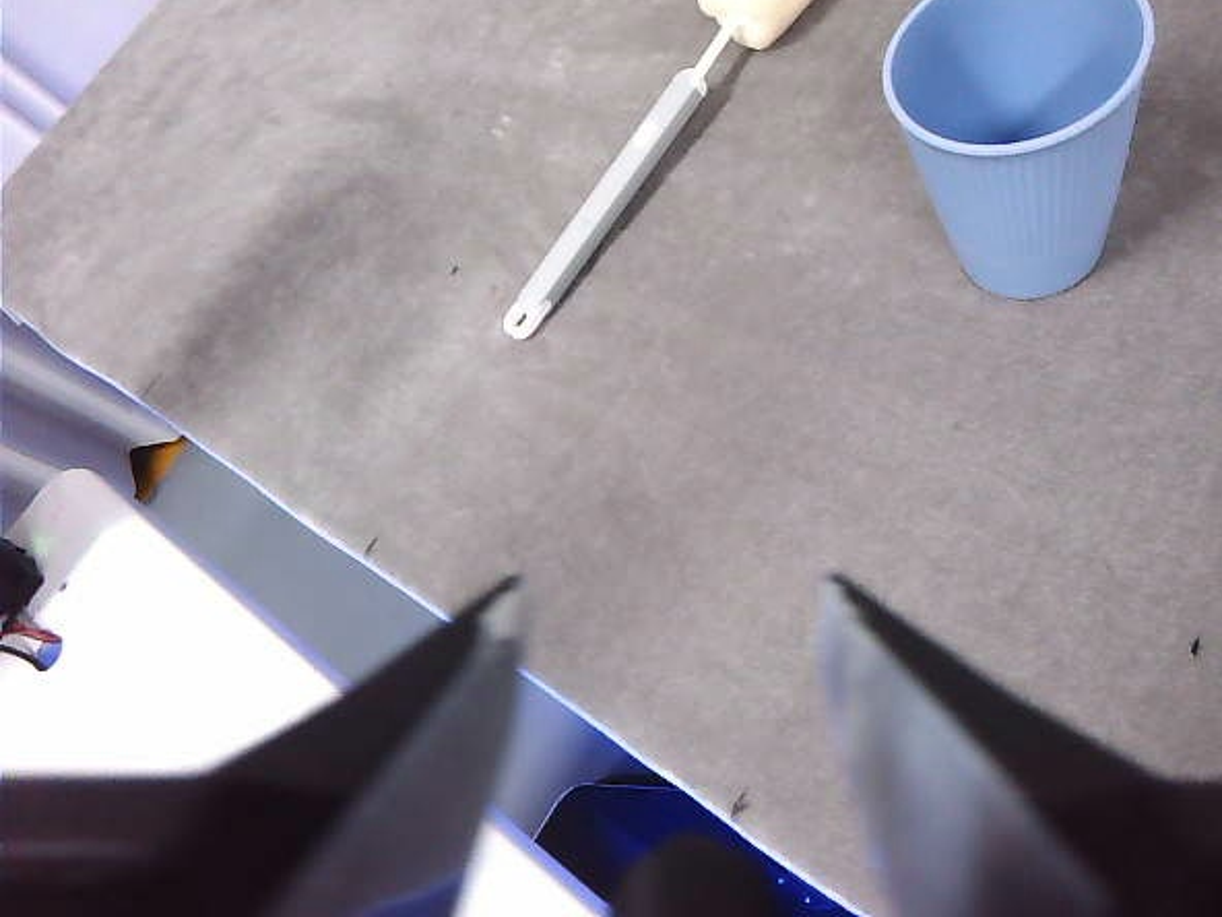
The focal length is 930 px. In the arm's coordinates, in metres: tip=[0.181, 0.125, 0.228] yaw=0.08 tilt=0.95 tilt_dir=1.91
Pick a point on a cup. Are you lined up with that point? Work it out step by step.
Cup: at (1026, 122)
Where the gripper would land if lowered straight down: (888, 817)
Offset right in the image ≈ 0.086 m
Offset up in the image ≈ 0.244 m
Image right, in the arm's axes = (cos(yaw), sin(yaw)) = (cos(0.08), sin(0.08)) = (0.997, 0.080)
Image up, in the arm's axes = (-sin(yaw), cos(yaw)) = (-0.080, 0.997)
Move = offset right * image right + offset up * image up = 0.086 * (0.997, 0.080) + 0.244 * (-0.080, 0.997) = (0.066, 0.250) m
Goal = tip + move = (0.181, 0.125) + (0.066, 0.250) = (0.247, 0.375) m
Length of the move = sqrt(0.066^2 + 0.250^2) = 0.259 m
Lined up (within 0.02 m)? 0.259 >= 0.02, so no
